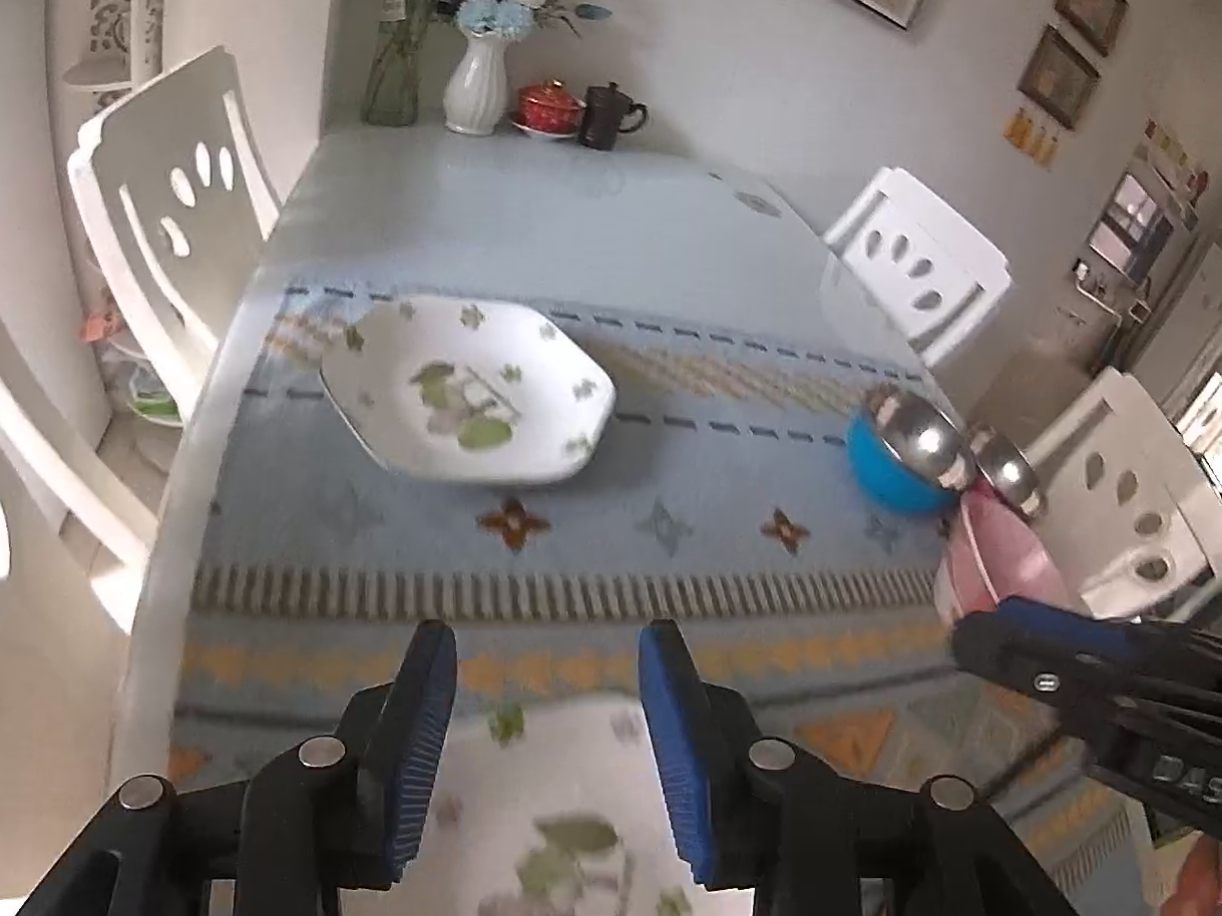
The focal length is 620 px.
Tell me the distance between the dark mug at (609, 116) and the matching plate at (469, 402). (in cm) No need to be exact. 70 centimeters
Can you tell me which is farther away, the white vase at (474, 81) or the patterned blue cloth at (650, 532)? the white vase
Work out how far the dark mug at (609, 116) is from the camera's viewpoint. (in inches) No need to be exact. 34 inches
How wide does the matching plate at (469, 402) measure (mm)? 194 millimeters
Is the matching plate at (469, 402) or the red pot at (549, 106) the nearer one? the matching plate
